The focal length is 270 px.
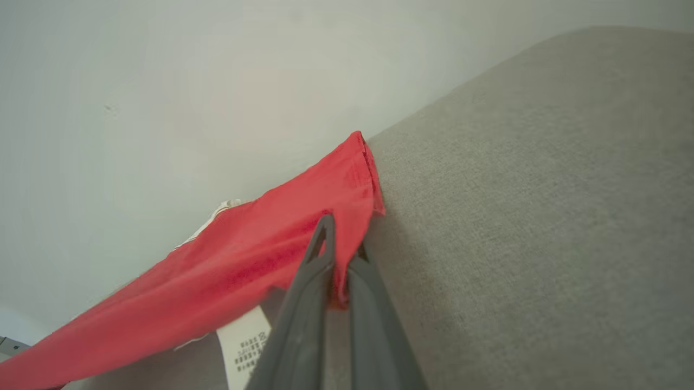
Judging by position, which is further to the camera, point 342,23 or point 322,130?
point 322,130

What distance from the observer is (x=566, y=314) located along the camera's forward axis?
122 mm

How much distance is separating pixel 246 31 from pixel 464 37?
1.140ft

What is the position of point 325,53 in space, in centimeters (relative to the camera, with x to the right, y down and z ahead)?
(-3.7, -26.2, 43.0)

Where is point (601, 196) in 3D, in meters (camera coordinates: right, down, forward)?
(0.147, -0.010, 0.148)

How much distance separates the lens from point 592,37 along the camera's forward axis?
0.268m

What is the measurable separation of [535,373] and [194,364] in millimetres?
235

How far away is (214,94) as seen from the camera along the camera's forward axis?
0.458 m

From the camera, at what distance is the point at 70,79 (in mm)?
428

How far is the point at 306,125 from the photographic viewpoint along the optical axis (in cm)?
49.9

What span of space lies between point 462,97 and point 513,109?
80 mm

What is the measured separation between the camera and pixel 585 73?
22.8 cm

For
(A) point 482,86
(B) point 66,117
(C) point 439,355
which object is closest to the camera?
(C) point 439,355

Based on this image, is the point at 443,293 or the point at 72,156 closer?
the point at 443,293

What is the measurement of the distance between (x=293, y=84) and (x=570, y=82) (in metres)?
0.386

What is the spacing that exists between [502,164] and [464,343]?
0.445 ft

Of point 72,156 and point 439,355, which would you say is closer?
point 439,355

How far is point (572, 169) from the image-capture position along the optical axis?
0.169 meters

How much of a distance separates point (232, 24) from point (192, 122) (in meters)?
0.185

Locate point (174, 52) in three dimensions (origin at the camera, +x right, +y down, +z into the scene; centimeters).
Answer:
(-28.0, -26.0, 41.7)

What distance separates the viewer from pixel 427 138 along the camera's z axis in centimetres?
28.1

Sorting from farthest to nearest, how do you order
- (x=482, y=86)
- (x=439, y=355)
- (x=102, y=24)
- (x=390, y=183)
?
(x=102, y=24) → (x=482, y=86) → (x=390, y=183) → (x=439, y=355)

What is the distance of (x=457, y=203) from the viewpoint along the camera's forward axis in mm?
196
